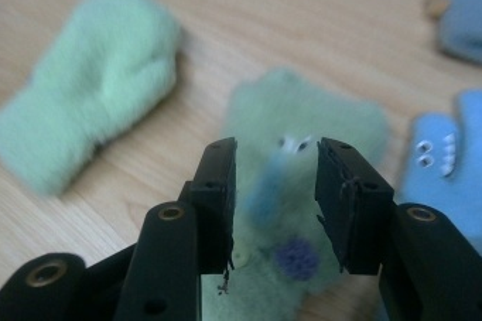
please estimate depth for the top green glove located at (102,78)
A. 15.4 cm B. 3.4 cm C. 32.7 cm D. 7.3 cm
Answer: A
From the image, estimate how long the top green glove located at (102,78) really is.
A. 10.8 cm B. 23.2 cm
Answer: A
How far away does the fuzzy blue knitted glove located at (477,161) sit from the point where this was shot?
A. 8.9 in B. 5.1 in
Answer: B
